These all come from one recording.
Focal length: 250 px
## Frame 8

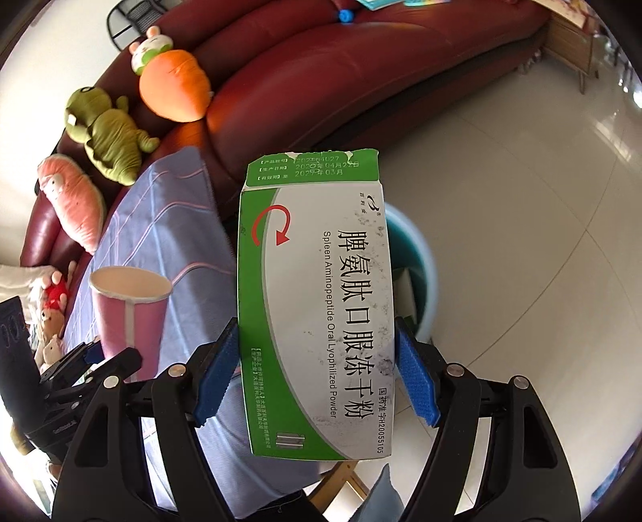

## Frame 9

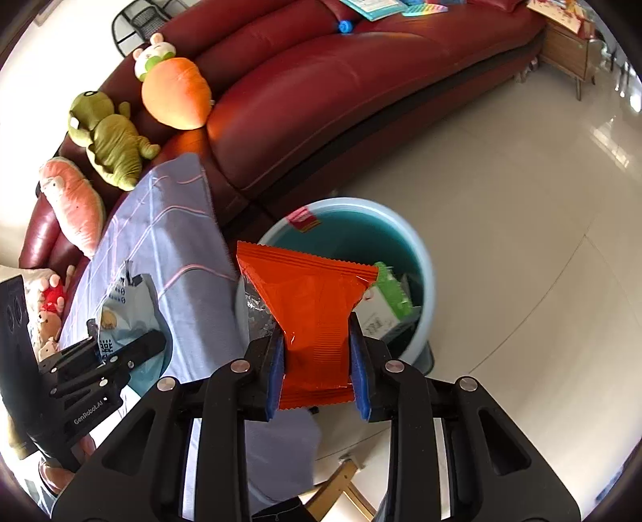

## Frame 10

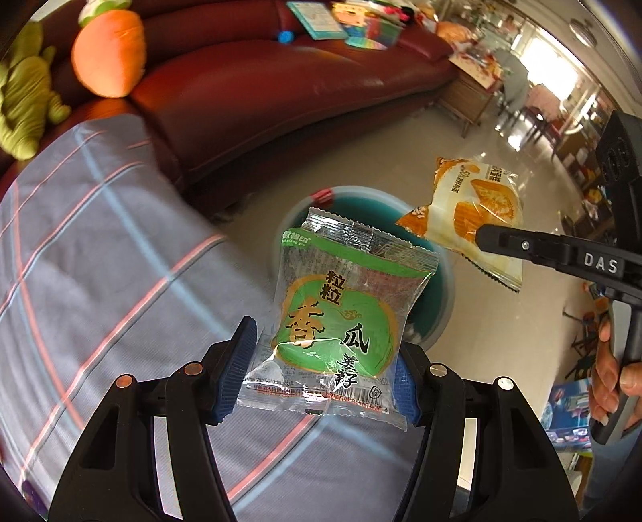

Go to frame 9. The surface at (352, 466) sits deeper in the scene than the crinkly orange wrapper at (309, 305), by 36 centimeters.
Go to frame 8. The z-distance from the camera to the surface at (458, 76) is 53 centimeters.
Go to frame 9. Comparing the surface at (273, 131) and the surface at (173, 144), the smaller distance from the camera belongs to the surface at (273, 131).
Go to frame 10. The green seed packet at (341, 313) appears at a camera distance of 9 centimeters.
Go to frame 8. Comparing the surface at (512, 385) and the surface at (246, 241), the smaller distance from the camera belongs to the surface at (512, 385).
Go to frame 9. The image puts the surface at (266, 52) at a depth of 71 centimeters.
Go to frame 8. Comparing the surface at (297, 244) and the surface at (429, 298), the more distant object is the surface at (429, 298).
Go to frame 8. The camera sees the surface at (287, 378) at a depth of 10 centimeters.
